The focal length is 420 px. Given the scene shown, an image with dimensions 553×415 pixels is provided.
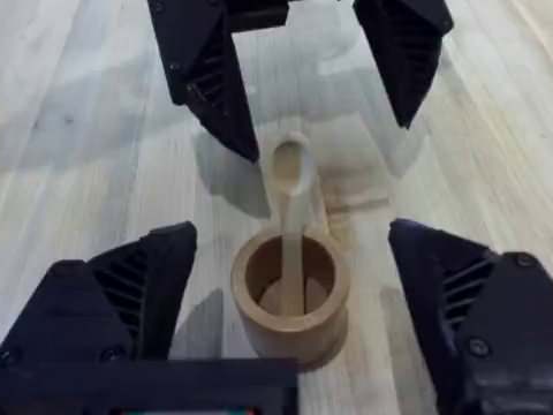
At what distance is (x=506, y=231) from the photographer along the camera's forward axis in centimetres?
27.7

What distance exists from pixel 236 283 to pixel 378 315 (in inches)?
3.78

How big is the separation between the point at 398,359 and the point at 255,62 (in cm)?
28.2

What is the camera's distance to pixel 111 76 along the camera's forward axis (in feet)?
1.27

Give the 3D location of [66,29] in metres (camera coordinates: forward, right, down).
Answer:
(0.433, -0.213, -0.181)

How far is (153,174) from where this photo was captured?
31.9 centimetres

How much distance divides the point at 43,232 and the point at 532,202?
1.114 ft

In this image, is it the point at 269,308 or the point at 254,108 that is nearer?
the point at 269,308

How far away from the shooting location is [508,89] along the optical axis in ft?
1.17

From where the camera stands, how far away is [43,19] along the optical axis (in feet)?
1.46

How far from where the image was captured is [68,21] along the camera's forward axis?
17.36 inches

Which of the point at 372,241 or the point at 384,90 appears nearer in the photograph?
the point at 372,241

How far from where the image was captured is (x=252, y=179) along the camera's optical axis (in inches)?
12.28

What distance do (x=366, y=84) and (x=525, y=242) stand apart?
7.17 inches

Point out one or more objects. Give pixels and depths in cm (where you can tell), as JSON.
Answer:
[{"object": "pale wooden spoon", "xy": [288, 173]}, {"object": "container", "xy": [292, 337], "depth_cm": 19.4}]

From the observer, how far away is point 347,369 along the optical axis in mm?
233

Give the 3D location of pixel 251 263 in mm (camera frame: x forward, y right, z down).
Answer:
(213, -12, 28)

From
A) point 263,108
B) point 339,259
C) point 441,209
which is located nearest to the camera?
point 339,259
